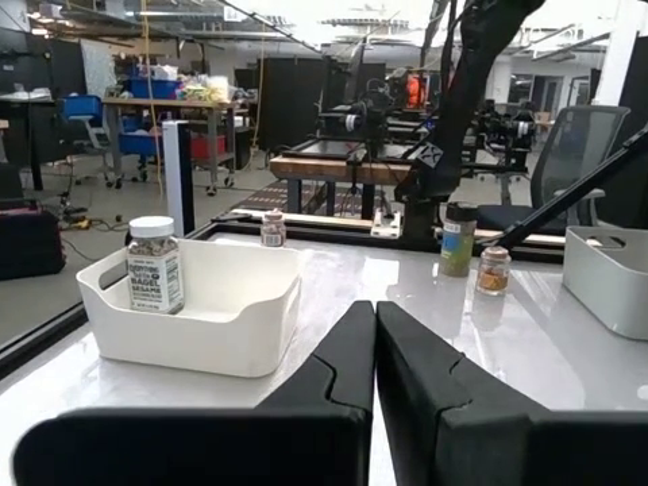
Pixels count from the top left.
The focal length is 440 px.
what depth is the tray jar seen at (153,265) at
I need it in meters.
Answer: 0.38
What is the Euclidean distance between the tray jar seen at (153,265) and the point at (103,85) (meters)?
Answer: 4.97
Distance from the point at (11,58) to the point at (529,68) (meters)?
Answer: 4.34
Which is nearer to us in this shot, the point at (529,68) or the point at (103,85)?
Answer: point at (529,68)
